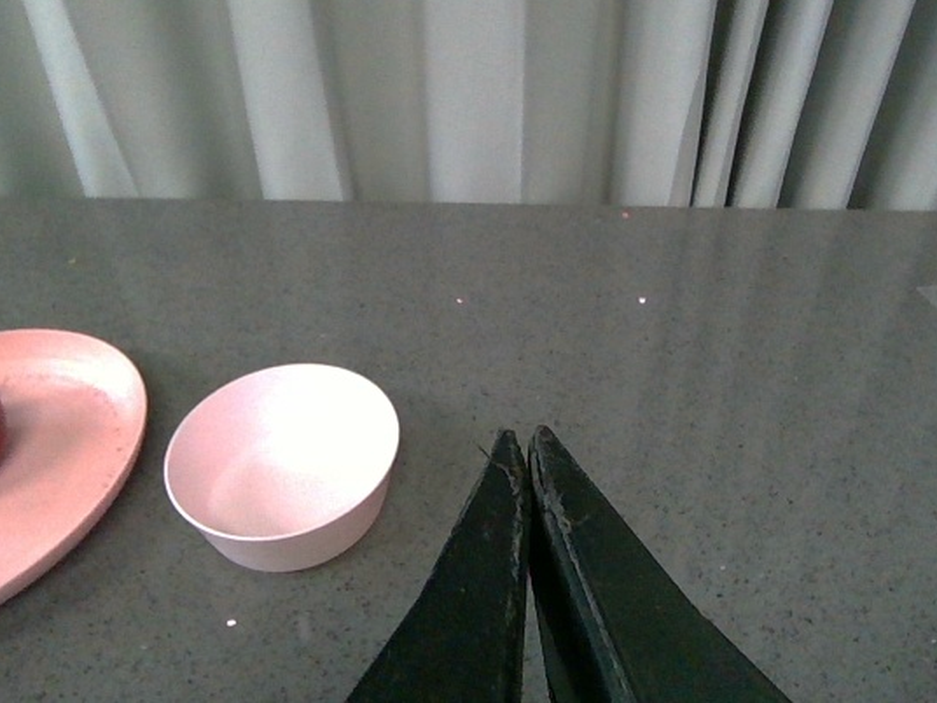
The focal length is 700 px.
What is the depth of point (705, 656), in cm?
6.0
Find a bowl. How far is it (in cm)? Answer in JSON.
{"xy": [280, 462], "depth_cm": 40.8}
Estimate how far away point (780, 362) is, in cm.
49.0
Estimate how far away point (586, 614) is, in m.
0.068
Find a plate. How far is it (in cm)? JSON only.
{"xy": [74, 396], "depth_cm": 45.4}
